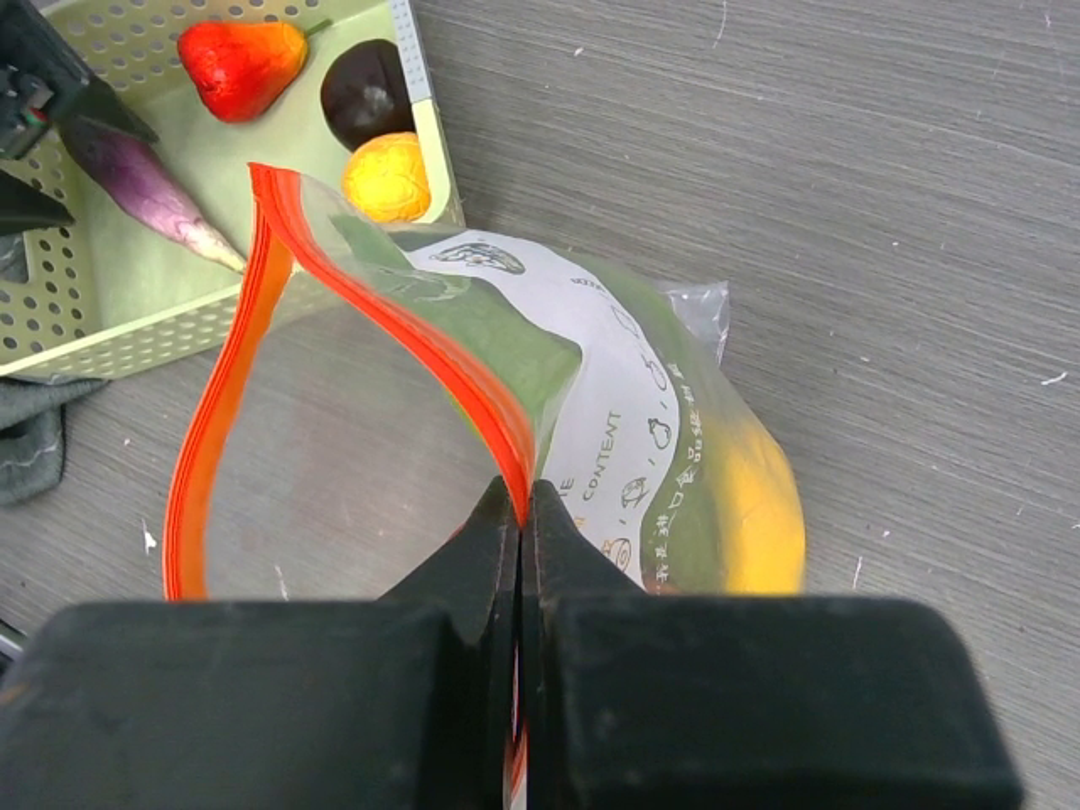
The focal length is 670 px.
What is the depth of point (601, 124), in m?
0.394
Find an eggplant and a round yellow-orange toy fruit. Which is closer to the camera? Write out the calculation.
Eggplant: at (118, 161), depth ~ 41.8 cm
Round yellow-orange toy fruit: at (383, 181), depth ~ 35.6 cm
Compare the depths: 35.6 < 41.8
Answer: round yellow-orange toy fruit
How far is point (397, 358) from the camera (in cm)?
40.8
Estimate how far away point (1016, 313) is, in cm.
33.5
